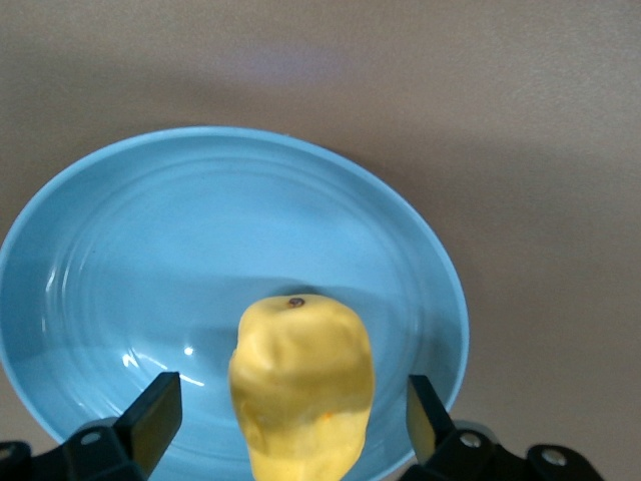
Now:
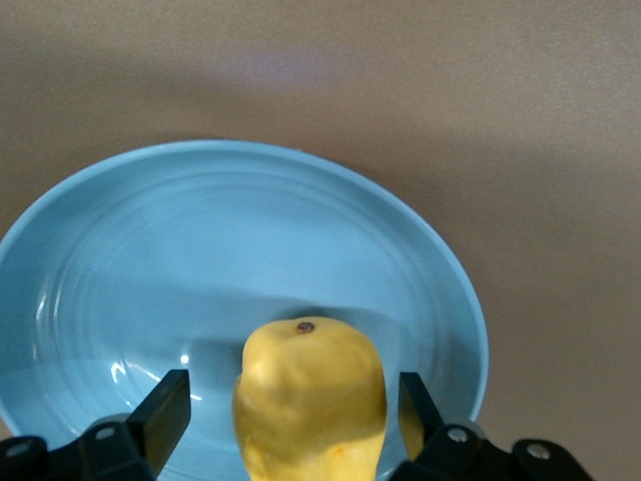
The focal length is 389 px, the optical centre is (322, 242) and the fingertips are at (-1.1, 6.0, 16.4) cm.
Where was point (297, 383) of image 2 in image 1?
[288, 352]
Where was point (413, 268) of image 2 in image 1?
[399, 250]
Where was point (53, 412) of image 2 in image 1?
[69, 396]
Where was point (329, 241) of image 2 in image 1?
[319, 223]
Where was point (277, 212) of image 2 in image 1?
[271, 196]
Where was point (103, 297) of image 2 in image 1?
[109, 283]
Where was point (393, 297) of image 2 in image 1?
[380, 277]
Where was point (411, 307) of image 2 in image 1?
[397, 287]
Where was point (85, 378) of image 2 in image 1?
[96, 365]
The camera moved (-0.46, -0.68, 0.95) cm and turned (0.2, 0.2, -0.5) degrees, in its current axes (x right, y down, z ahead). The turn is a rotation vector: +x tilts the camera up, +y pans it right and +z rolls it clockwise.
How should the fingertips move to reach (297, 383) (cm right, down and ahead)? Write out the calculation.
In image 1: (288, 352)
Lens distortion: small
Without the rotation = (288, 352) rotated by (-0.2, -0.2, 0.5) degrees = (286, 353)
Parallax in y = 353 - 383 = -30 px
Pixels from centre = 353 - 242 = 111 px
Depth = (focal length * move down - pixels from centre * move ahead) / parallax = (389 * (-0.68) - 111 * 0.95) / (-30) = (-264.52 - 105.45) / (-30) = -369.97 / (-30) = 12.3 cm
Right of the camera = (x - centre x) * depth / focal length = (297 - 322) * 12.3 / 389 = -0.8 cm
Down from the camera = (y - centre y) * depth / focal length = (383 - 242) * 12.3 / 389 = 4.5 cm
Offset = (right, down, depth) - fingertips = (-0.8, 4.5, 12.3) - (-1.1, 6.0, 16.4) = (0.3, -1.5, -4.1) cm
Is that point where the fingertips would close? no
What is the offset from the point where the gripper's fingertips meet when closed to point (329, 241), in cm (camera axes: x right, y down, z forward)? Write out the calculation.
In image 1: (319, 223)
Lens distortion: small, but there's too little parallax to triangulate reliably
Estimated depth ≈ 14.9 cm
Right of the camera = (x - centre x) * depth / focal length = (329 - 322) * 14.9 / 389 = 0.3 cm
Down from the camera = (y - centre y) * depth / focal length = (241 - 242) * 14.9 / 389 = 0.0 cm
Offset = (right, down, depth) - fingertips = (0.3, 0.0, 14.9) - (-1.1, 6.0, 16.4) = (1.4, -6.0, -1.5) cm
Is that point where the fingertips would close? no
